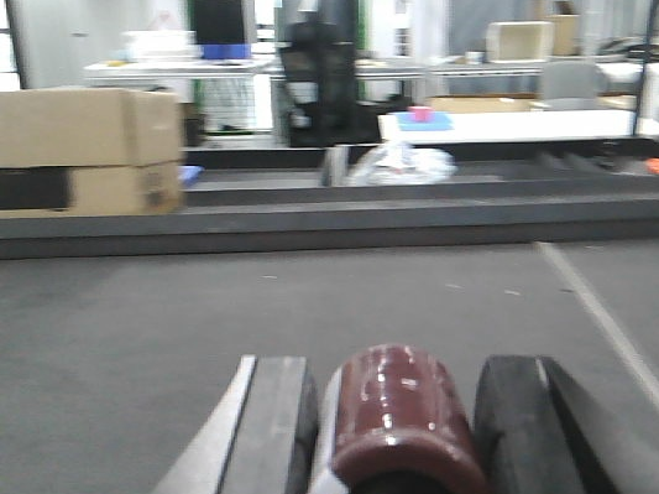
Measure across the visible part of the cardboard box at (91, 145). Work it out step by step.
True size ≈ 21.1 cm
Opposite edges: (91, 89), (91, 214)
Size in pixels = 214 − 89 = 125 px
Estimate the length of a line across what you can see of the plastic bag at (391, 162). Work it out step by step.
True size ≈ 28.0 cm
Opposite edges: (357, 164), (451, 161)
Size in pixels = √((451 − 357)² + (164 − 161)²) = 94 px
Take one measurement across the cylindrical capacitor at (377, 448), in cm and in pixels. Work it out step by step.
True size ≈ 2.3 cm
Opposite edges: (317, 448), (472, 448)
Size in pixels = 472 − 317 = 155 px
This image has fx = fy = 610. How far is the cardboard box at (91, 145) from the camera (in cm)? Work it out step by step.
Distance from the camera = focal length × true size / size in pixels = 610 × 21.1 / 125 = 103.0 cm
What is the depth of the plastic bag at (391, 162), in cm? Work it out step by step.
Distance from the camera = focal length × true size / size in pixels = 610 × 28.0 / 94 = 181.7 cm
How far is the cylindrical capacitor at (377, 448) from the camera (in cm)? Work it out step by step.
Distance from the camera = focal length × true size / size in pixels = 610 × 2.3 / 155 = 9.1 cm
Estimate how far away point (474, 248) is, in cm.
110.0
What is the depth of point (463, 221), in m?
1.074
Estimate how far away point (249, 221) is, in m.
1.054
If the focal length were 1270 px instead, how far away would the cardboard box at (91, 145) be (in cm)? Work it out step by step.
Distance from the camera = focal length × true size / size in pixels = 1270 × 21.1 / 125 = 214.4 cm
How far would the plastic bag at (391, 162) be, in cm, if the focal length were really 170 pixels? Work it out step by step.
Distance from the camera = focal length × true size / size in pixels = 170 × 28.0 / 94 = 50.6 cm
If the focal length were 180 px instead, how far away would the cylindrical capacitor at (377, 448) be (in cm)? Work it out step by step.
Distance from the camera = focal length × true size / size in pixels = 180 × 2.3 / 155 = 2.7 cm
